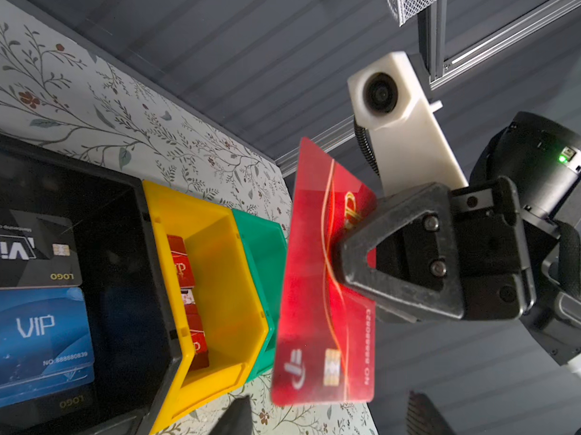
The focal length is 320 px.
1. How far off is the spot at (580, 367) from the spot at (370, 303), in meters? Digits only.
0.226
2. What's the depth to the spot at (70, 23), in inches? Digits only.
16.7
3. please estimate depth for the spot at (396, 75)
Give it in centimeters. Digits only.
15.3
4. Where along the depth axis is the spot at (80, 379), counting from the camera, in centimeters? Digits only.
24.1
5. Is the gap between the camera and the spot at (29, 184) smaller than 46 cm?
yep
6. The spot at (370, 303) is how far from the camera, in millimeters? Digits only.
121
